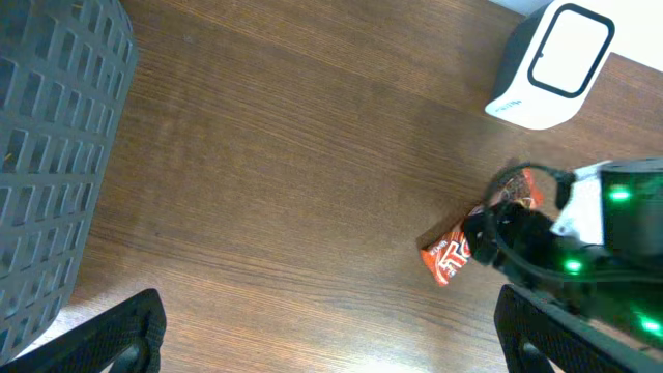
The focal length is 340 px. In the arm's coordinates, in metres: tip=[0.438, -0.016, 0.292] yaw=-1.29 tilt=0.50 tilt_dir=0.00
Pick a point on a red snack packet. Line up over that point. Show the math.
Red snack packet: pixel (521, 193)
Spot straight below the gripper: (292, 222)
Offset right in the picture ≈ 0.291 m
Offset up in the picture ≈ 0.037 m
Picture right, in the arm's axes = (cos(yaw), sin(yaw)) = (cos(-1.29), sin(-1.29)) = (0.277, -0.961)
Picture up, in the arm's axes = (-sin(yaw), cos(yaw)) = (0.961, 0.277)
Move = offset right · picture right + offset up · picture up = 0.291 · (0.277, -0.961) + 0.037 · (0.961, 0.277) = (0.116, -0.269) m
Target = tip + move = (0.438, -0.016) + (0.116, -0.269) = (0.554, -0.285) m
Distance to move = √(0.116² + (-0.269)²) = 0.293 m
Lined up before moving (within 0.02 m)? 0.293 ≥ 0.02, so no
